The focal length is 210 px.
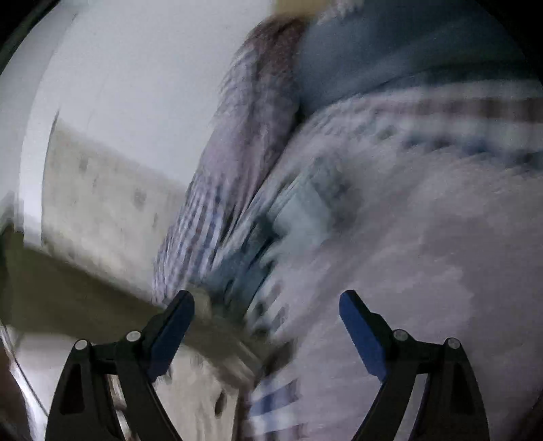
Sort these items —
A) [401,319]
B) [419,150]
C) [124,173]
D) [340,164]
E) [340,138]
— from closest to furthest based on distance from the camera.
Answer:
[401,319] → [419,150] → [340,164] → [340,138] → [124,173]

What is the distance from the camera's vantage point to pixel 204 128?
99.2 cm

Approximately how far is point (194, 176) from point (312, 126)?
0.540m

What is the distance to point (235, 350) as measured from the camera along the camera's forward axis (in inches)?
10.01

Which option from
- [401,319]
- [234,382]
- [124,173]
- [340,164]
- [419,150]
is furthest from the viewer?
[124,173]

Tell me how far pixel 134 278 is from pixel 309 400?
169.4cm

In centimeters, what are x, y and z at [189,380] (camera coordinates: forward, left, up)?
(33.3, 16.1, -29.8)

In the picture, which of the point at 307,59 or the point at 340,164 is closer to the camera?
the point at 340,164

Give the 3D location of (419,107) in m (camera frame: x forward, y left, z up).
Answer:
(0.160, -0.175, 0.149)

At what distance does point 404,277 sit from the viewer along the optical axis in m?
0.125

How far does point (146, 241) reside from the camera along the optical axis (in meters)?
1.264

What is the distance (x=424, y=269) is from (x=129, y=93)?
1490 millimetres

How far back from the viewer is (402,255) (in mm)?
136

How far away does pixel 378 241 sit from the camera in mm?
165

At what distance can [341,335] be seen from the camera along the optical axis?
0.486 feet

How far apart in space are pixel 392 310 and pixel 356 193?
0.473ft

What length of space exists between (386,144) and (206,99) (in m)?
1.058

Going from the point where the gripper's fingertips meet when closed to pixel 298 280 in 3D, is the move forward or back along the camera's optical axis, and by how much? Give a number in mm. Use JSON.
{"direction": "forward", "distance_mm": 111}

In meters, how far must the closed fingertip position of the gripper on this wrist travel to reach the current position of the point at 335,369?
0.084

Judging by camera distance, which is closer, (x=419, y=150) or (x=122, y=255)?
(x=419, y=150)

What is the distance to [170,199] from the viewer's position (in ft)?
3.800

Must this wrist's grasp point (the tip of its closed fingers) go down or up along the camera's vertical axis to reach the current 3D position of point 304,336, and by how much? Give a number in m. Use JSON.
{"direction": "down", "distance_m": 0.062}

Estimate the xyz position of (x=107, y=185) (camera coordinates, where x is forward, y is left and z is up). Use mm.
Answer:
(1073, 1081, 339)

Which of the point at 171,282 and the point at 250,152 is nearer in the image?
the point at 250,152

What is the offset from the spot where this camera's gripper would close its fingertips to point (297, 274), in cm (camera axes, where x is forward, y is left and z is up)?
(11.8, -3.4, -1.0)

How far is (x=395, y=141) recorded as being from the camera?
0.632ft

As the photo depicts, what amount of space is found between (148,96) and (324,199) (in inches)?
50.24
